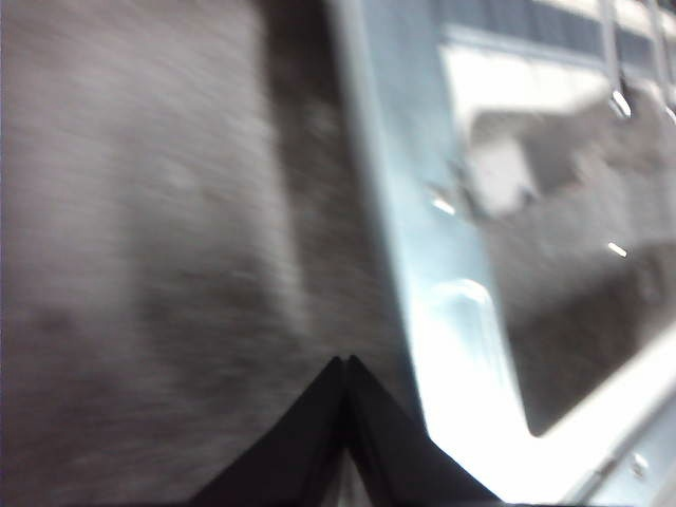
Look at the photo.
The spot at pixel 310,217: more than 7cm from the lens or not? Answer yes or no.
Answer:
yes
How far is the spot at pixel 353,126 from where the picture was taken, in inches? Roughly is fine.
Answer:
6in
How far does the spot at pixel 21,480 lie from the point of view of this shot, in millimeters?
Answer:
92mm
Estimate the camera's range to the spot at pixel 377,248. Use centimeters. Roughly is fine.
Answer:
15cm
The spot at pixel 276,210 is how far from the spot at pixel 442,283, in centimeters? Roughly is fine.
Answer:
6cm
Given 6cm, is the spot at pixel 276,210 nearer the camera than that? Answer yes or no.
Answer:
no
